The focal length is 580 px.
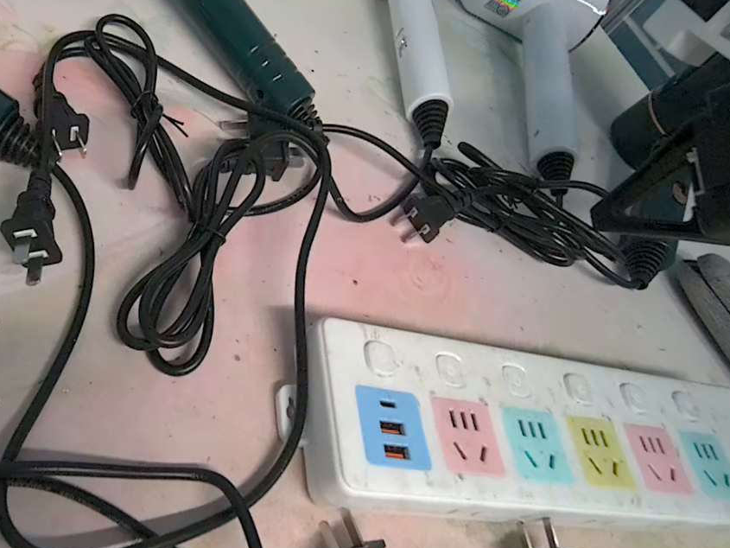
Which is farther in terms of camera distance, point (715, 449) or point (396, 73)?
point (396, 73)

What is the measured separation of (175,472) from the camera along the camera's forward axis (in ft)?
0.755

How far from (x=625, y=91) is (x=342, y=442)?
21.11 inches

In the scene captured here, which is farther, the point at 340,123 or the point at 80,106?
the point at 340,123

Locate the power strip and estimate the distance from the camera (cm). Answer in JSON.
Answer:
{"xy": [555, 507], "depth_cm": 30.3}

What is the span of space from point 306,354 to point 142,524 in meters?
0.104

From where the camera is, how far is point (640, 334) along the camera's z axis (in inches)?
18.41

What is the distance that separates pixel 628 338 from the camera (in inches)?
18.03

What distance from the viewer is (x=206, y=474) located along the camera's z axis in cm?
23.4

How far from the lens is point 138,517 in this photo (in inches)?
8.55

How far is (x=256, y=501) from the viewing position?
246mm

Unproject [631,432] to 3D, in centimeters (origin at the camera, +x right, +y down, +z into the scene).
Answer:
(13.0, 7.7, 35.8)

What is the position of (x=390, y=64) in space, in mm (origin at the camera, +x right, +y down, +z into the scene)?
(15, -152, 469)

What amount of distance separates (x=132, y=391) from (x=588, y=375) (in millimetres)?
245

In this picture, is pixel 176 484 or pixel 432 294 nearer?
pixel 176 484

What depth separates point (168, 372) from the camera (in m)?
0.248

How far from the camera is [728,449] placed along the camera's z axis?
1.305 feet

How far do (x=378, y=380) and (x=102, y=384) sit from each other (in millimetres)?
125
